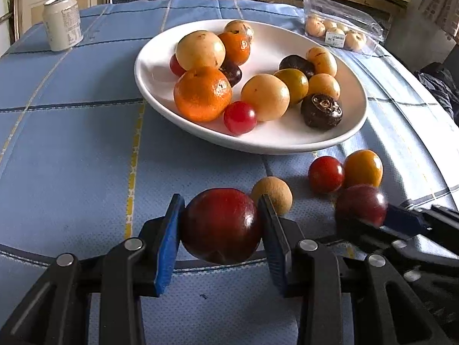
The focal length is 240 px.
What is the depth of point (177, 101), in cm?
18.2
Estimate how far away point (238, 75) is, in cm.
23.4
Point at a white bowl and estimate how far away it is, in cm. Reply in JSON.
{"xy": [159, 71], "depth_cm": 24.3}
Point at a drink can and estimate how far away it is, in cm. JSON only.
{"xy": [62, 22], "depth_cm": 26.9}
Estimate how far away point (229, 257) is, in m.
0.10
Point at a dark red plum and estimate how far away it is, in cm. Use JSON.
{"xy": [220, 224], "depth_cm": 9.7}
